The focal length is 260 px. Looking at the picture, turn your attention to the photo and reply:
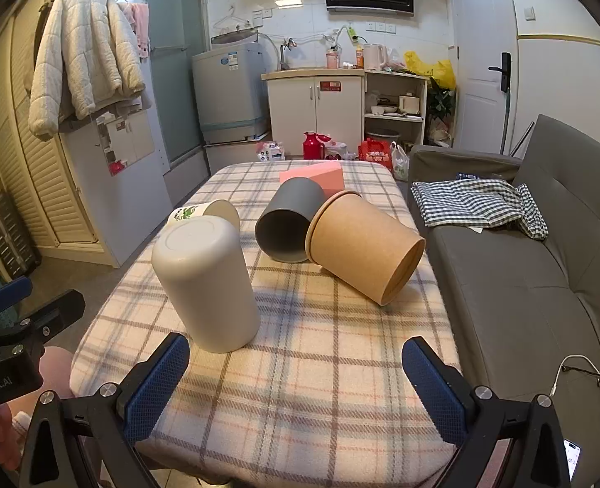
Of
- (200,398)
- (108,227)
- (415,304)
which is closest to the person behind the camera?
(200,398)

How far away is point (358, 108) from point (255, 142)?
819mm

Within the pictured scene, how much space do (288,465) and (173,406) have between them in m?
0.104

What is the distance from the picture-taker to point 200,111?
176.0 centimetres

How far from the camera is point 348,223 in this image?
22.0 centimetres

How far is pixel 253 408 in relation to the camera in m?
0.161

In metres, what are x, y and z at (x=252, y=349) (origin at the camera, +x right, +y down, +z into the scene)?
(-0.041, 0.091, 0.205)

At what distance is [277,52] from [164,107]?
1088mm

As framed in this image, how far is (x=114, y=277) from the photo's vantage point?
1.066m

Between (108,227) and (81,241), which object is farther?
(81,241)

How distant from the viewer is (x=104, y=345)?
20.1 cm

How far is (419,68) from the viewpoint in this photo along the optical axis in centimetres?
151.6

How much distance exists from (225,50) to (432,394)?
82.15 inches

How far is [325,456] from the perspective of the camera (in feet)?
0.421

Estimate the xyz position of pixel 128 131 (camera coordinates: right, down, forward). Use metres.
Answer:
(-0.953, -0.647, 1.098)

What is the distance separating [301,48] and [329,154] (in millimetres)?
1114

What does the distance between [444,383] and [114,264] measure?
149.8cm

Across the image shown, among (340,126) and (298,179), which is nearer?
(298,179)

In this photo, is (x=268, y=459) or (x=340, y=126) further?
(x=340, y=126)

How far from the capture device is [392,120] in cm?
182.2

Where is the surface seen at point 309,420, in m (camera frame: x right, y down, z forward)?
(0.008, 0.126, 0.152)

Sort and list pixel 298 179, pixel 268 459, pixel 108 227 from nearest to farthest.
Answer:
pixel 268 459
pixel 298 179
pixel 108 227

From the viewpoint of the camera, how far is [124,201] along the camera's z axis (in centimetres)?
115.3
